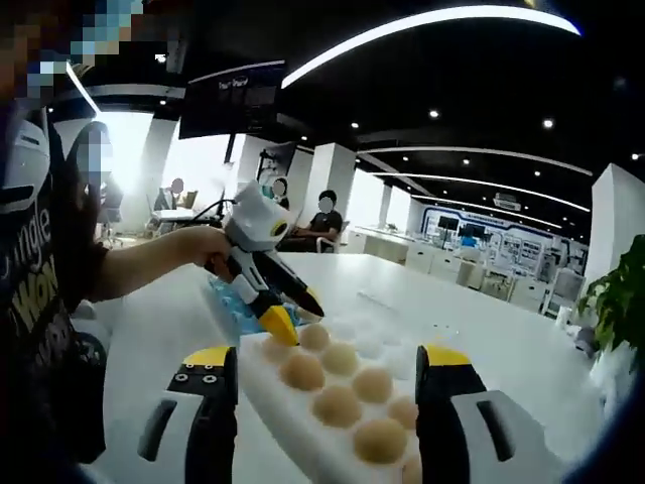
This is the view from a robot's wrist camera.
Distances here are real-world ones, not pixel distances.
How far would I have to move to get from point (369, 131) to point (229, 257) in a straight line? Approximately 4.452 meters.
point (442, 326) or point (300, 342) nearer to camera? Point (300, 342).
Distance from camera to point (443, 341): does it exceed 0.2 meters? Yes.
